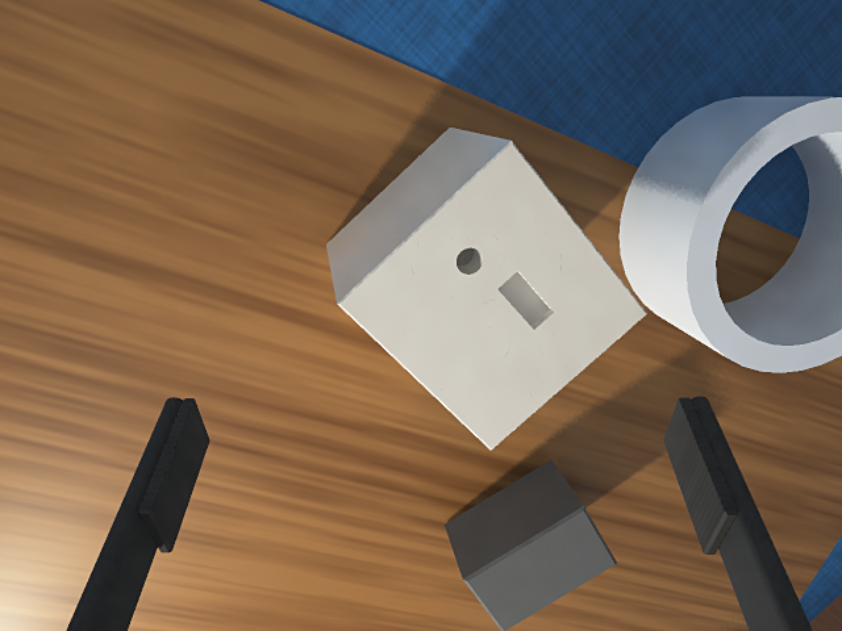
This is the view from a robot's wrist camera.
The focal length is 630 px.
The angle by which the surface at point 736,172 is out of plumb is 90°.
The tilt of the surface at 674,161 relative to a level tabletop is 90°.
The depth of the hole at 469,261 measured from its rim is 0.9 centimetres.
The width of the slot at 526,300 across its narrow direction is 0.8 centimetres.
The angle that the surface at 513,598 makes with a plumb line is 90°.
